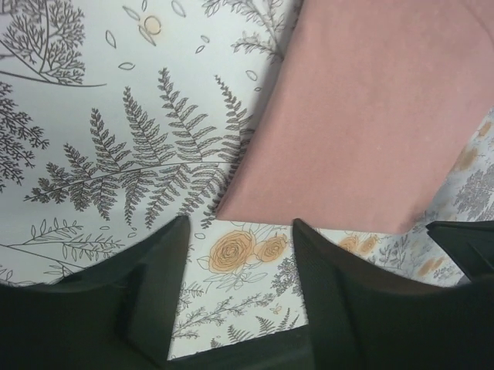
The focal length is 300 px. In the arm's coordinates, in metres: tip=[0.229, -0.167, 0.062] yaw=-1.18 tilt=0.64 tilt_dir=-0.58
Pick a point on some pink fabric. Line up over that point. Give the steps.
Pink fabric: pixel (383, 92)
Spot straight below the gripper: (197, 182)
Gap right in the image ~ 0.141 m
Gap up in the image ~ 0.040 m
Image right, in the arm's axes = (cos(yaw), sin(yaw)) = (cos(-1.18), sin(-1.18)) = (0.381, -0.925)
Image up, in the arm's axes = (-sin(yaw), cos(yaw)) = (0.925, 0.381)
Move = gap right * image right + gap up * image up = 0.141 * (0.381, -0.925) + 0.040 * (0.925, 0.381) = (0.091, -0.115) m
Goal = tip + move = (0.229, -0.167) + (0.091, -0.115) = (0.320, -0.282) m
Distance to move = sqrt(0.091**2 + (-0.115)**2) = 0.147 m
Lined up before the move (within 0.02 m)? 0.147 >= 0.02, so no
